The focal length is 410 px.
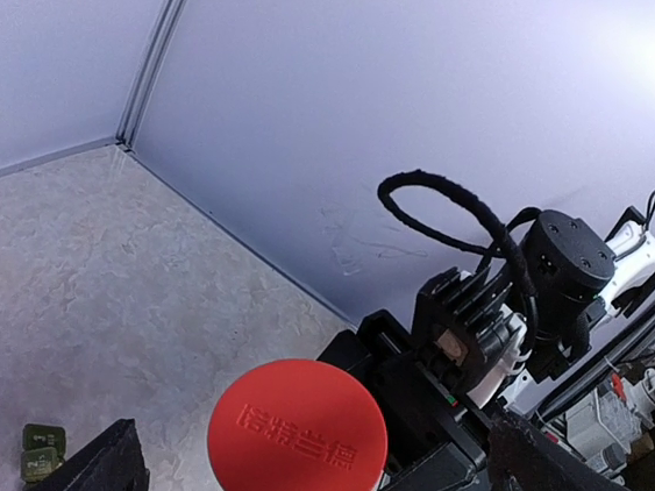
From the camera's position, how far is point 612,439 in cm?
64.1

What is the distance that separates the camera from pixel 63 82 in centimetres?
54.3

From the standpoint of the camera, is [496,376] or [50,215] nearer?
[496,376]

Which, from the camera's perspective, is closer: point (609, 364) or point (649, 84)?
point (649, 84)

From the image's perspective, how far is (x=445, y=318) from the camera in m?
0.130

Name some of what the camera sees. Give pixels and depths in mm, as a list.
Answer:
- red cap (298,438): 107 mm

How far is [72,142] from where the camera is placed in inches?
25.84

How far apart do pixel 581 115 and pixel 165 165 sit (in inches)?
30.12

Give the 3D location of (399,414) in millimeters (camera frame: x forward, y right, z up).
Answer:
(186, 35, -82)

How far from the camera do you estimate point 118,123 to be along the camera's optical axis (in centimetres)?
74.4

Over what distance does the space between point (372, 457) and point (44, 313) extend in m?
0.447

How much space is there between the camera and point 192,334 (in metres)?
0.498

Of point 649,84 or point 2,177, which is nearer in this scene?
point 649,84

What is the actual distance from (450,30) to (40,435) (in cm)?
70.2

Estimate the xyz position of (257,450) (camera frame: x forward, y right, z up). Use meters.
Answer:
(0.103, -0.019, -0.057)

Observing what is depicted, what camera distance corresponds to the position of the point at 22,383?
322 millimetres

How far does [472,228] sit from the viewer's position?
2.071ft

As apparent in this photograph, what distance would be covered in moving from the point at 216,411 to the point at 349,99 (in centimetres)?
58.9
